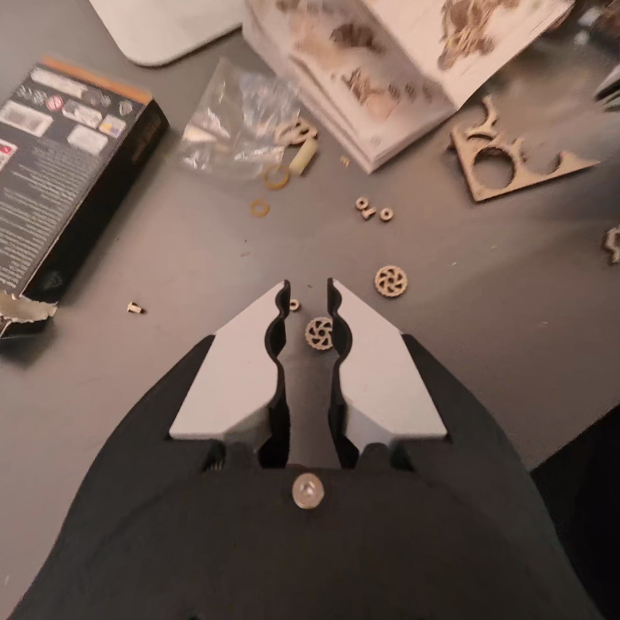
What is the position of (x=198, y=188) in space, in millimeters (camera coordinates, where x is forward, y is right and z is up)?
(193, -83, 90)

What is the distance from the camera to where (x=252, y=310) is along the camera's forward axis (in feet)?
0.35

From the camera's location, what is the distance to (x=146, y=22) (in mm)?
217

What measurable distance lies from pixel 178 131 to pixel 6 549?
0.29 m

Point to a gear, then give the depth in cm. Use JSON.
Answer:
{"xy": [318, 333], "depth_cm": 17.3}

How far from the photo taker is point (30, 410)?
166 mm

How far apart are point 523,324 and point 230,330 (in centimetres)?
18.7

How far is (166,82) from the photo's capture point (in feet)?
0.69

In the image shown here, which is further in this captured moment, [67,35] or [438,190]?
[67,35]

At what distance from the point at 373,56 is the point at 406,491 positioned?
26.7 centimetres

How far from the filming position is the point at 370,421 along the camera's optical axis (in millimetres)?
65

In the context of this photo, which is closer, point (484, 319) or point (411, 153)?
point (484, 319)

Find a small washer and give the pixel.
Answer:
[294, 304]

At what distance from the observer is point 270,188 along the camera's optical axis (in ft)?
0.63

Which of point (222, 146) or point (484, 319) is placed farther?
point (222, 146)

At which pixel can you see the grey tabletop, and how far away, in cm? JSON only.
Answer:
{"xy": [168, 255], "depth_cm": 18.4}

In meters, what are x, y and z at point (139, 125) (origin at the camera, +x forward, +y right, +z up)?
(0.179, -0.117, 0.127)

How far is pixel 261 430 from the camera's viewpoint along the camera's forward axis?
7.0 cm

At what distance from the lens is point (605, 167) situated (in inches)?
7.51
